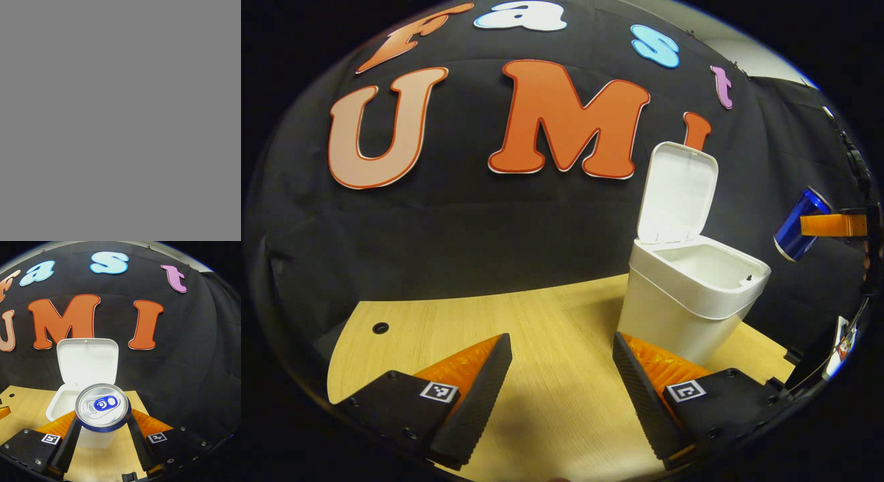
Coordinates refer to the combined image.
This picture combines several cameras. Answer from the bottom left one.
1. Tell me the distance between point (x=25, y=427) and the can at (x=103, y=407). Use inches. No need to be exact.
22 in
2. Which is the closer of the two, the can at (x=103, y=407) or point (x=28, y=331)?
The can at (x=103, y=407)
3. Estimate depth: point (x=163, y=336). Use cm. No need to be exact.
53 cm
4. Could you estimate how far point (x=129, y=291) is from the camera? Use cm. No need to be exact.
38 cm
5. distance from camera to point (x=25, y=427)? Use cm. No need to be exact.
26 cm
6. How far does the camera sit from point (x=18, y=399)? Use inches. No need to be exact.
16 in
